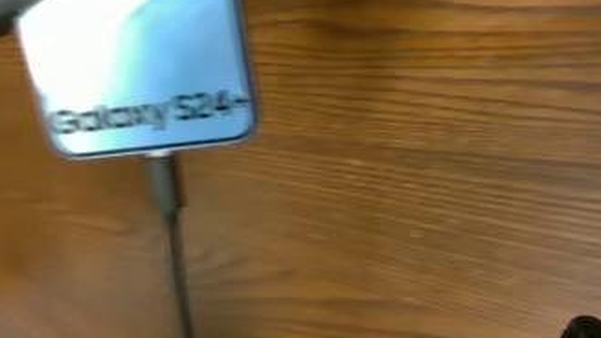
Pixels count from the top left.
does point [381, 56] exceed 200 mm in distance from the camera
yes
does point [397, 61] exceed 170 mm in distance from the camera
yes
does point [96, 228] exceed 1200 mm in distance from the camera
no
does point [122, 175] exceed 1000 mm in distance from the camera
no
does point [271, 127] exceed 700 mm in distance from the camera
no
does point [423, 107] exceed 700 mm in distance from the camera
no
